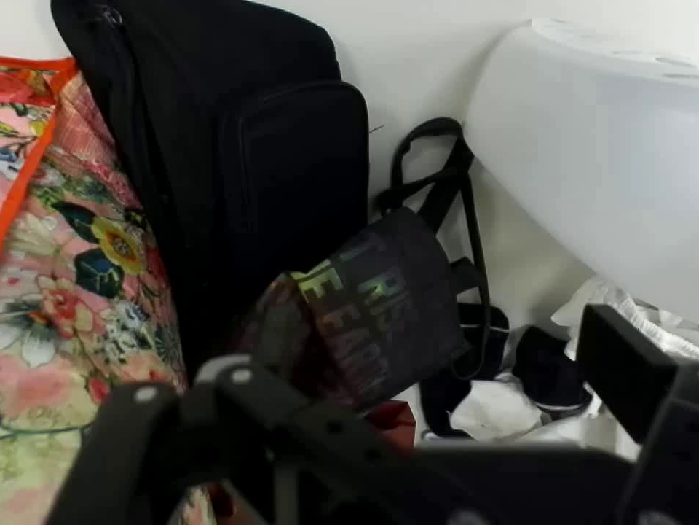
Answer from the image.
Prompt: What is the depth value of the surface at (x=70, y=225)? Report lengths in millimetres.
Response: 308

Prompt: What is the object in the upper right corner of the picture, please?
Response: It is a smooth, white, curved object that looks like hard plastic.

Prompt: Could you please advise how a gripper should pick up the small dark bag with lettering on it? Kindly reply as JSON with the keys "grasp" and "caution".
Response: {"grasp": "pinch a fold of the fabric or the strap and lift slowly", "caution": "the strap is loose and could snag on nearby items"}

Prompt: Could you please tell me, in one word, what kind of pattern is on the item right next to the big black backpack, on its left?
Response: Floral

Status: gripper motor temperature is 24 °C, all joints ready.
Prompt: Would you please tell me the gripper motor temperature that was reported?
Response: It is 24 °C.

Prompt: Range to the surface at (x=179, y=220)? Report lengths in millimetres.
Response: 378

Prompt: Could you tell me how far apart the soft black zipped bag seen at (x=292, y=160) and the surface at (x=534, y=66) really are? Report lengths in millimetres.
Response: 159

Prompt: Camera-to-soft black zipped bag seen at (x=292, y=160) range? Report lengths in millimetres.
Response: 362

